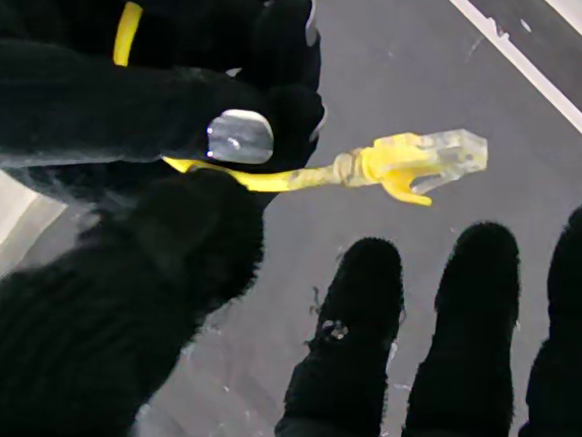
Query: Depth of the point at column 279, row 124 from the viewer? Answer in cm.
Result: 14.1
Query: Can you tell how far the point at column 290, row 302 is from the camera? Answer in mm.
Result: 617
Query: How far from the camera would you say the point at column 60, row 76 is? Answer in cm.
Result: 12.4
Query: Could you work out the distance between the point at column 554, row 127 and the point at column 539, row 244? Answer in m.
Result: 0.107
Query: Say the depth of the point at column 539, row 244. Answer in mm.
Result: 467
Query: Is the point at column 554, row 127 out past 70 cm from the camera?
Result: No.
